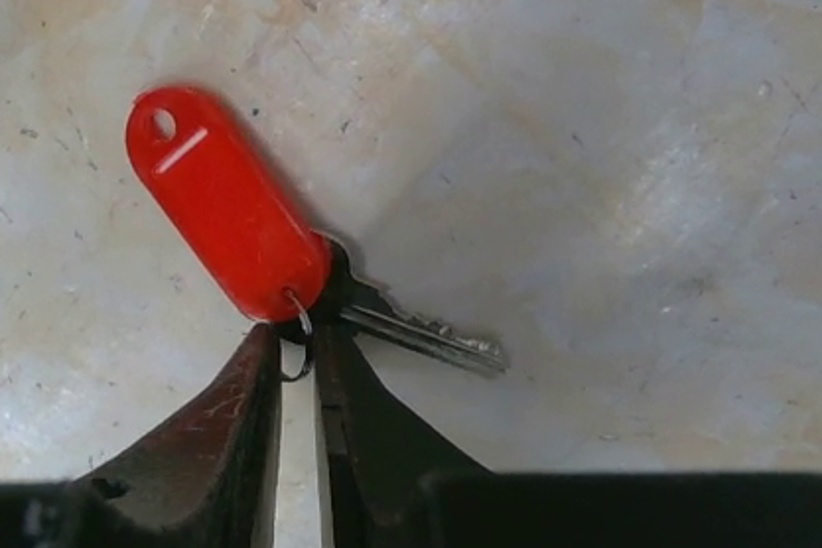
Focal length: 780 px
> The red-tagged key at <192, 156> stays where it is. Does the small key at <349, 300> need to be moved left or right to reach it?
Left.
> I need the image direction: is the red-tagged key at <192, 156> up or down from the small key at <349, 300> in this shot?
Up.
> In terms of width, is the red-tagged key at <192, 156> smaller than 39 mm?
Yep.
